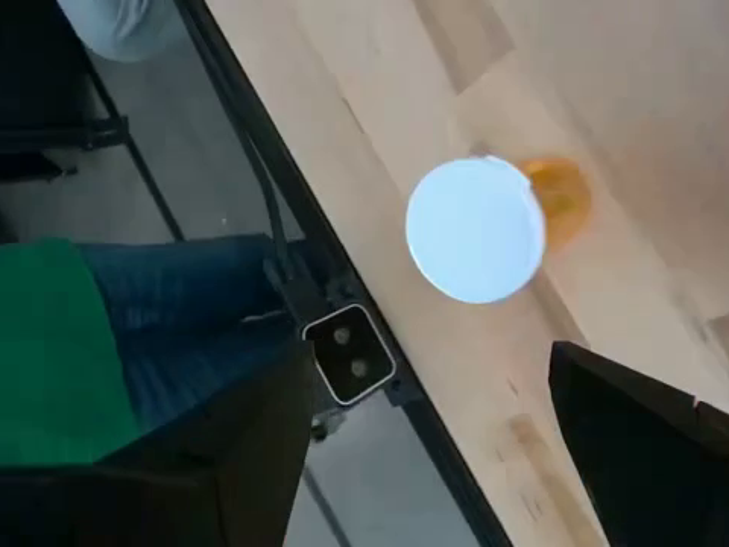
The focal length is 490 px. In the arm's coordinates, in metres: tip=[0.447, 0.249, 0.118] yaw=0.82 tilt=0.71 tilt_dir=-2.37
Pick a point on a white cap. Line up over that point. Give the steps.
White cap: at (473, 222)
Spot straight below the gripper: (610, 250)
Offset right in the picture: about -0.021 m
Offset up in the picture: about 0.020 m
Picture right, in the arm's axes = (cos(yaw), sin(yaw)) = (cos(0.82), sin(0.82)) = (0.682, 0.731)
Picture up, in the arm's axes = (-sin(yaw), cos(yaw)) = (-0.731, 0.682)
Move = offset right * picture right + offset up * picture up = -0.021 * (0.682, 0.731) + 0.020 * (-0.731, 0.682) = (-0.029, -0.002) m
New position = tip + move = (0.447, 0.249) + (-0.029, -0.002) = (0.418, 0.247) m
Distance to move = sqrt((-0.029)^2 + (-0.002)^2) = 0.029 m
Lined up before the move (within 0.02 m)? 0.029 >= 0.02, so no
